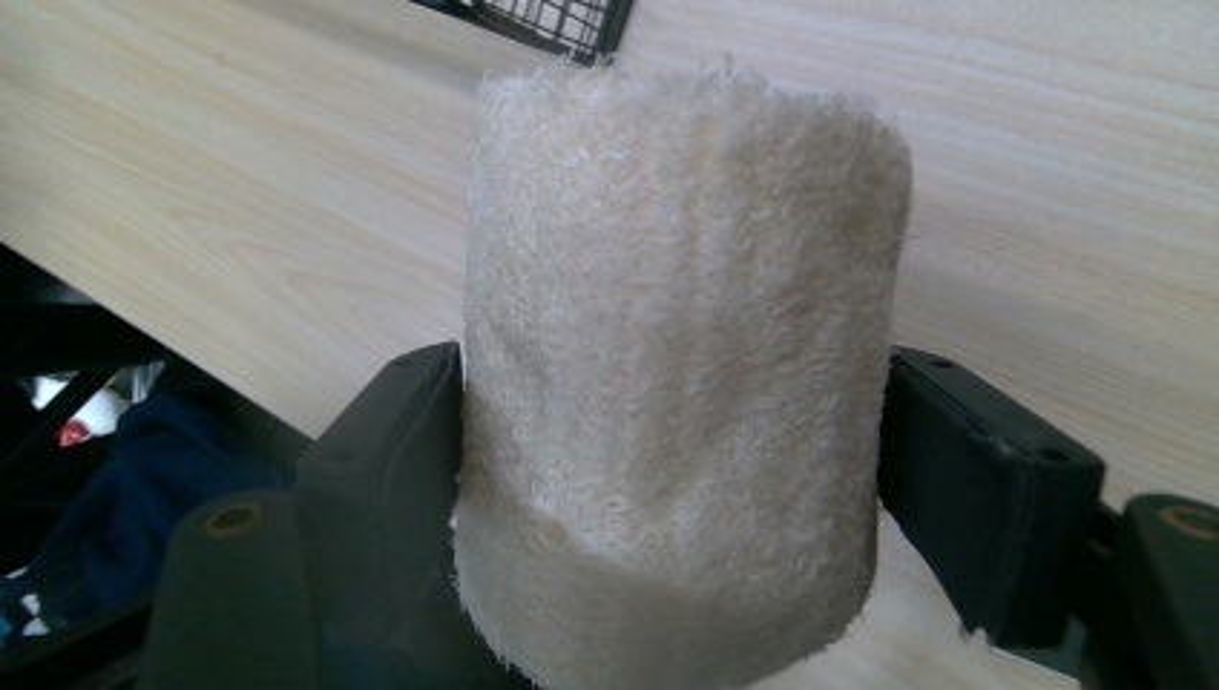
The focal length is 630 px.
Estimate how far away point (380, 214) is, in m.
0.253
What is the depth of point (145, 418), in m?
0.439
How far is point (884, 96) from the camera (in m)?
0.174
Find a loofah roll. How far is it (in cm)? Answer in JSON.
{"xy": [691, 196], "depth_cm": 6.4}
